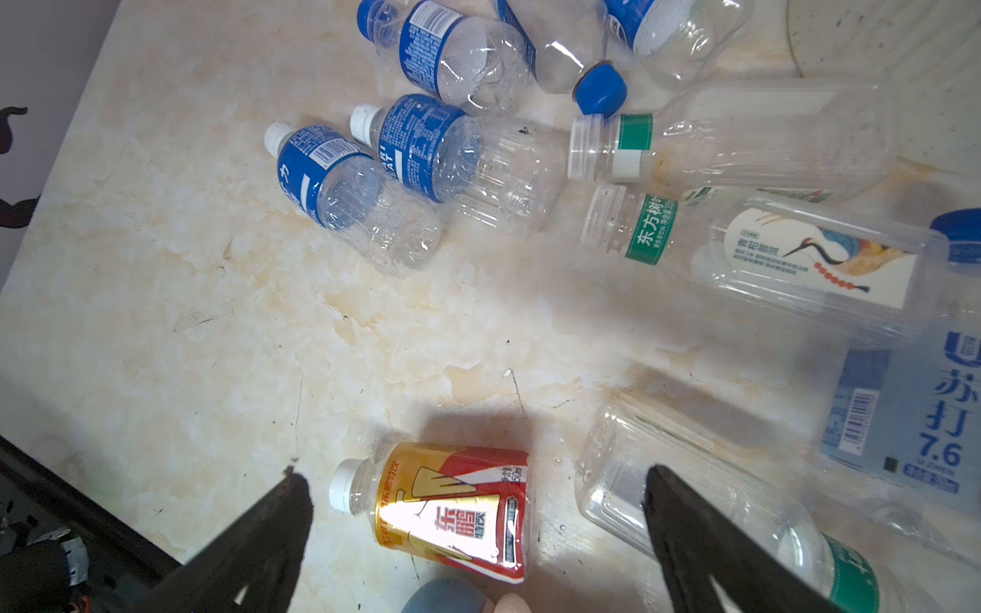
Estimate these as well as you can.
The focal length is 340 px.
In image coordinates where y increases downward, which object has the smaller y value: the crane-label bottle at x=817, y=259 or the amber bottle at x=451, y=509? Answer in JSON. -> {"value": "the crane-label bottle"}
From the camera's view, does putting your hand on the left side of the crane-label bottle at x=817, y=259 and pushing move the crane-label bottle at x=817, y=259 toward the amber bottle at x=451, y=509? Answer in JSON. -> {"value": "no"}
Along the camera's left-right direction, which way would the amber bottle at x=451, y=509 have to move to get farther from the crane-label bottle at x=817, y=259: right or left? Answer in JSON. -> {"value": "left"}
